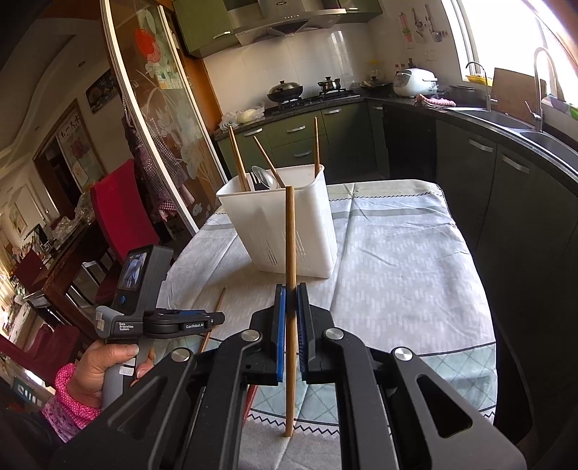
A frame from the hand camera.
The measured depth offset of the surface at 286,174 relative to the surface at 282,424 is 0.114 metres.
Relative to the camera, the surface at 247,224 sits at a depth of 0.306 metres.
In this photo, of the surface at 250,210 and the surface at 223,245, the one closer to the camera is the surface at 250,210.
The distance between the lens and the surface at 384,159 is 1.593 metres.
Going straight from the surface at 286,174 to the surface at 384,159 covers 1.617 metres.
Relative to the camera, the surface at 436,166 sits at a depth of 0.918 metres.
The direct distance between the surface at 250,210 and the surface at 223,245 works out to 0.225 metres.
